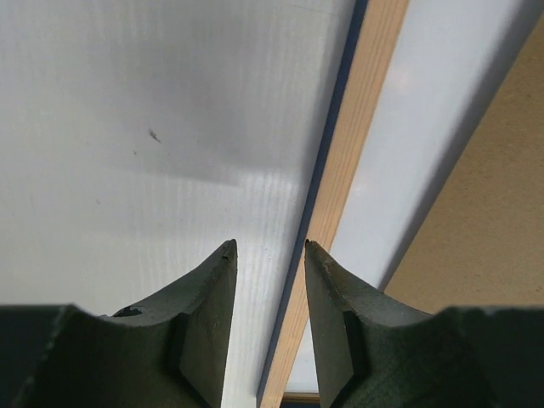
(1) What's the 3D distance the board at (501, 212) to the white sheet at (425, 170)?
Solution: around 2.0 inches
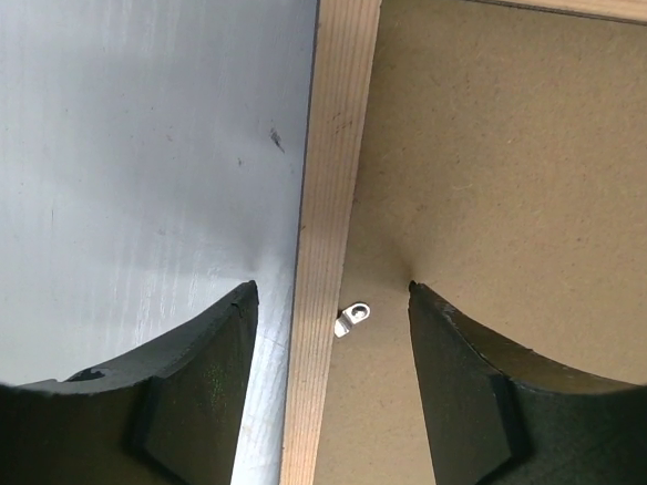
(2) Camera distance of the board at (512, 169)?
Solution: around 5.3 inches
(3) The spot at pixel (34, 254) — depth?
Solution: around 5.9 inches
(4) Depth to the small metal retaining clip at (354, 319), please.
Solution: around 6.1 inches
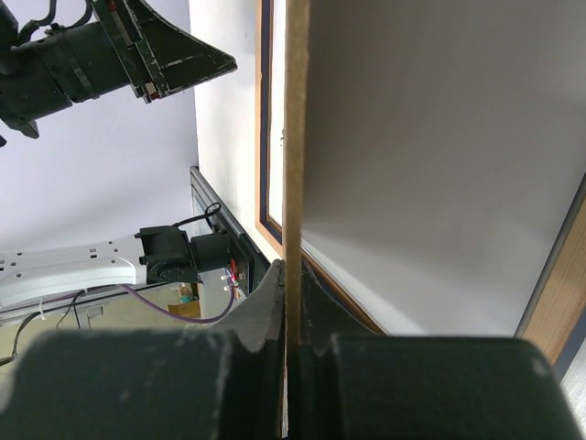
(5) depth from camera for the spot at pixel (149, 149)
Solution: around 32.0 inches
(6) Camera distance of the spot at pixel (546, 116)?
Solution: around 5.9 inches
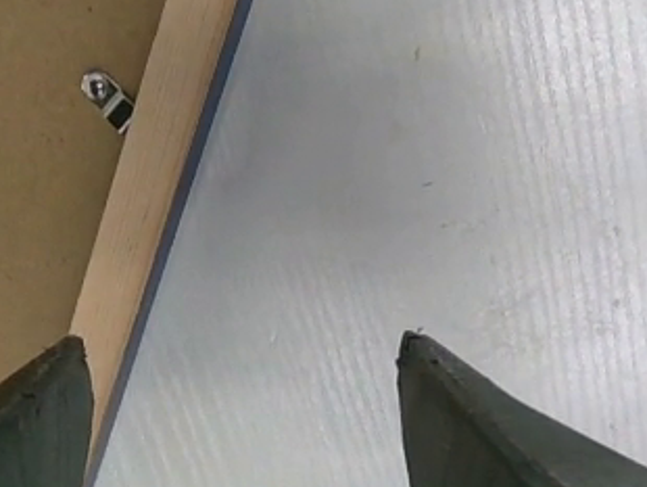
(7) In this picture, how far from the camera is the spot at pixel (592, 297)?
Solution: around 7.9 inches
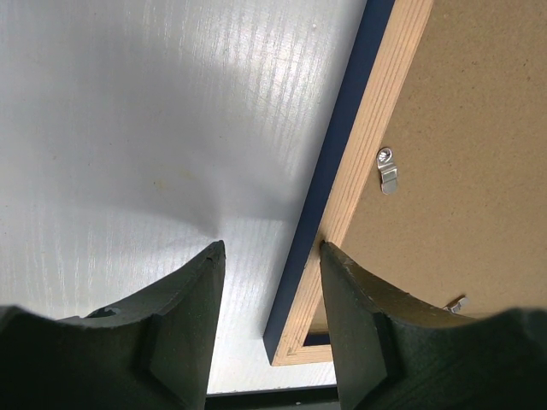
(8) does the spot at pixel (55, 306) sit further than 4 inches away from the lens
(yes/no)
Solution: yes
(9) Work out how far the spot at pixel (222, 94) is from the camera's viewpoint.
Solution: around 4.7 inches
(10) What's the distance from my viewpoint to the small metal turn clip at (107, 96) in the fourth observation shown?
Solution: around 7.7 inches
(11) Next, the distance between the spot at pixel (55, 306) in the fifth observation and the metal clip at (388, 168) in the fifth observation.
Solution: around 6.3 inches
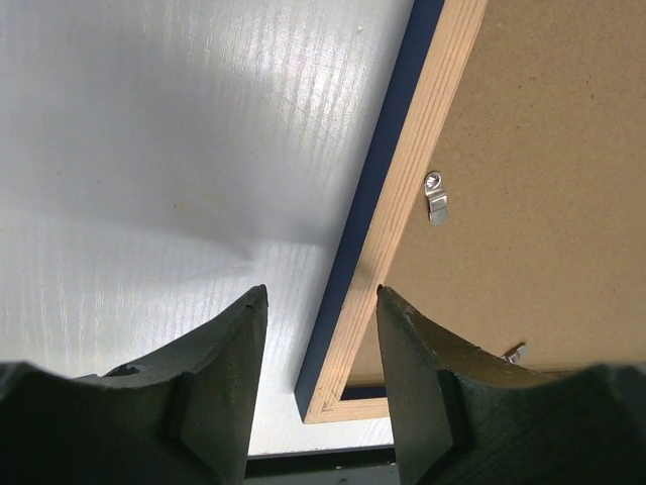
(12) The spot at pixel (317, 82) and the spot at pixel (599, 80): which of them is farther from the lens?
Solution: the spot at pixel (599, 80)
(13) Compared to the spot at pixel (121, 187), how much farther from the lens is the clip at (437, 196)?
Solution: around 0.9 inches
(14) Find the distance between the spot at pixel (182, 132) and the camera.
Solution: around 5.0 inches
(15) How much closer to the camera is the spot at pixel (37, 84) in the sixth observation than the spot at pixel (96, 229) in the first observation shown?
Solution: 3.1 inches
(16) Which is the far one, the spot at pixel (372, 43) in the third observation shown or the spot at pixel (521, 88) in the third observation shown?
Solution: the spot at pixel (372, 43) in the third observation shown
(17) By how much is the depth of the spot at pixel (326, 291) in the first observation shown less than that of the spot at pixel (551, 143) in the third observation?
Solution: 2.2 inches
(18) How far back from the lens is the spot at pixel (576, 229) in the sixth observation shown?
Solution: around 7.4 inches
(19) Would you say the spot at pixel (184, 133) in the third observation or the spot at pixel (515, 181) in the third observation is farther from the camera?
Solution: the spot at pixel (184, 133) in the third observation
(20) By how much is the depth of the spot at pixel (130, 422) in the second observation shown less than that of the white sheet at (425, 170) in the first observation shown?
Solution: 4.4 inches
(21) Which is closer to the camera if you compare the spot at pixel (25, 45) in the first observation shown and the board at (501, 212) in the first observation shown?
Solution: the spot at pixel (25, 45) in the first observation shown
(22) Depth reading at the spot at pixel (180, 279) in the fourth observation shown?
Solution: around 8.3 inches
